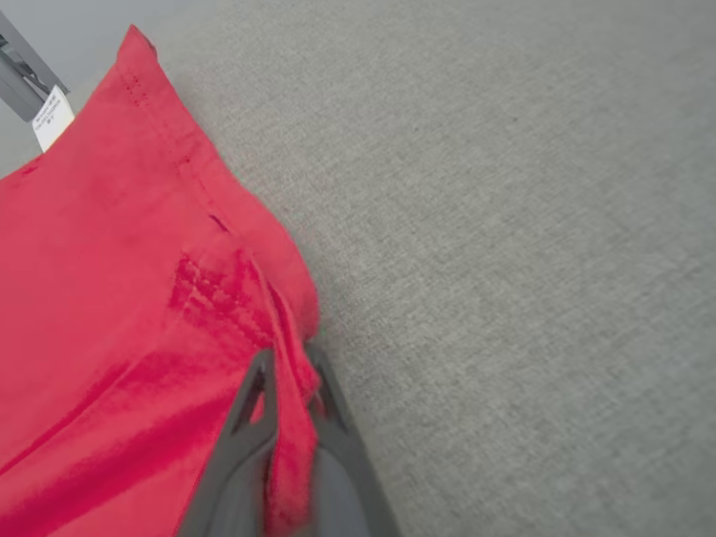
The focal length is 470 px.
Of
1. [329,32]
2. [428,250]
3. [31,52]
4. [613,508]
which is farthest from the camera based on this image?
[31,52]

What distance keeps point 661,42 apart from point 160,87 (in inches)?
7.11

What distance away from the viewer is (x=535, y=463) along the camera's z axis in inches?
3.82

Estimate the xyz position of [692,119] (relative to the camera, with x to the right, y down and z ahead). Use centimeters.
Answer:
(8.7, -3.9, 14.1)

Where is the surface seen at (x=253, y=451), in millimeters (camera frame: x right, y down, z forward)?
(-17, 30, 72)

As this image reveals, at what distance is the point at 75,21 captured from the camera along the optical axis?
1.787 ft

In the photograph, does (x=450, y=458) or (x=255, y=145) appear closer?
(x=450, y=458)

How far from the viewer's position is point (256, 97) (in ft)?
0.666

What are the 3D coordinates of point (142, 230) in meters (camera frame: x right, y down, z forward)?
(-0.074, -0.013, 0.156)

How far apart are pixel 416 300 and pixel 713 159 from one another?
0.081 metres

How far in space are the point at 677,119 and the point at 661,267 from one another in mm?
49

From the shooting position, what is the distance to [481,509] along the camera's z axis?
93mm

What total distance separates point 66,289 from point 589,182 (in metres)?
0.164

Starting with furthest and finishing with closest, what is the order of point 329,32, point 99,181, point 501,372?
point 329,32
point 99,181
point 501,372

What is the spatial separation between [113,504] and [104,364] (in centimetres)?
3.9

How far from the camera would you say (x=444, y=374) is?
113 millimetres

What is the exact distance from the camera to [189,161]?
0.171 meters

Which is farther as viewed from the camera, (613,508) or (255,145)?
(255,145)

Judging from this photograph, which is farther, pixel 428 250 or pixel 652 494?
pixel 428 250

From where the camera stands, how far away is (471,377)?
0.111 meters

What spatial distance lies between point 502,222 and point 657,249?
0.035 meters

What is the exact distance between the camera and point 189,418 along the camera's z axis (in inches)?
4.22

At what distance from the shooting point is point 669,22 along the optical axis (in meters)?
0.168
